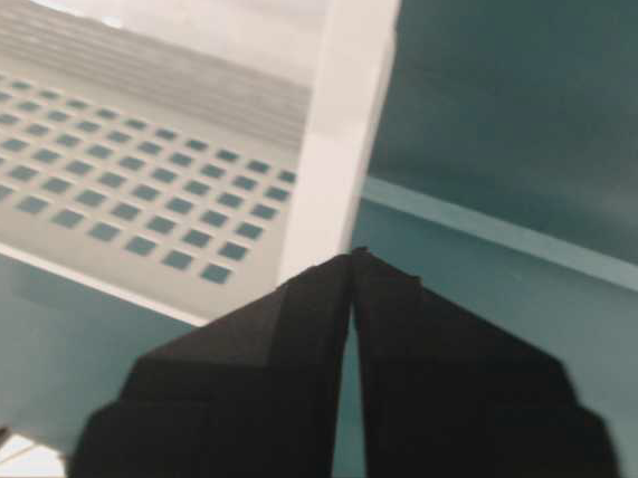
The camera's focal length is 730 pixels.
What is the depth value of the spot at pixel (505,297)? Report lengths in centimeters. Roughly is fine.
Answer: ~36 cm
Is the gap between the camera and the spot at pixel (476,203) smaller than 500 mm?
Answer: Yes
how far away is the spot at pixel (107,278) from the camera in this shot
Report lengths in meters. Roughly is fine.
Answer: ~0.26 m
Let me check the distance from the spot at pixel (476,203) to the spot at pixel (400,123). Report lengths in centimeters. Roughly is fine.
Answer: ~5 cm
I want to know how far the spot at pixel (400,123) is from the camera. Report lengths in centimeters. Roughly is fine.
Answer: ~33 cm
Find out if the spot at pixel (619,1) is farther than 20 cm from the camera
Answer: Yes
